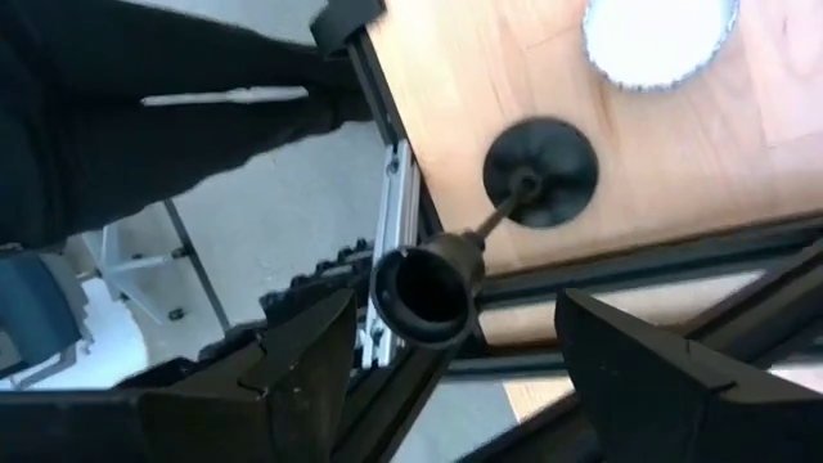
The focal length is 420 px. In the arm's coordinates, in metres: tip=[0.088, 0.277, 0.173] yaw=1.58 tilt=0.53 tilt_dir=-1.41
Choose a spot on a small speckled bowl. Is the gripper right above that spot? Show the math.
Small speckled bowl: pixel (724, 36)
Where the gripper would land: (470, 283)
Error right in the image ≈ 0.053 m
Error up in the image ≈ 0.066 m
Image right, in the arm's axes = (cos(yaw), sin(yaw)) = (cos(1.58), sin(1.58)) = (-0.009, 1.000)
Image up, in the arm's axes = (-sin(yaw), cos(yaw)) = (-1.000, -0.009)
Move = error right · image right + error up · image up = 0.053 · (-0.009, 1.000) + 0.066 · (-1.000, -0.009) = (-0.066, 0.052) m
Target = tip + move = (0.088, 0.277) + (-0.066, 0.052) = (0.022, 0.329) m
Distance to move = √((-0.066)² + 0.052²) = 0.084 m
Lined up (within 0.02 m)? 0.084 ≥ 0.02, so no
